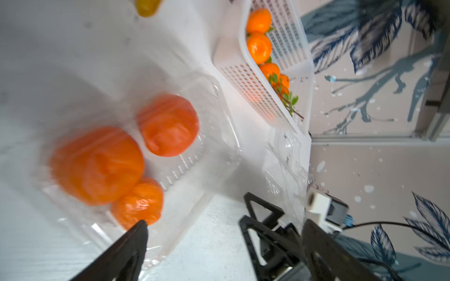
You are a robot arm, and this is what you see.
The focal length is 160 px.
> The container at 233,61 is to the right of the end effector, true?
Yes.
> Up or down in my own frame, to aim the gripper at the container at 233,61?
Up.
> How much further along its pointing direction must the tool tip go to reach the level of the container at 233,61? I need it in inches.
Roughly 9.4 inches.
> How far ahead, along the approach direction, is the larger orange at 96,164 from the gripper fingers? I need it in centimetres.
Roughly 5.3 centimetres.
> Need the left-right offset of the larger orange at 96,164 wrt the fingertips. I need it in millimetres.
114 millimetres left.
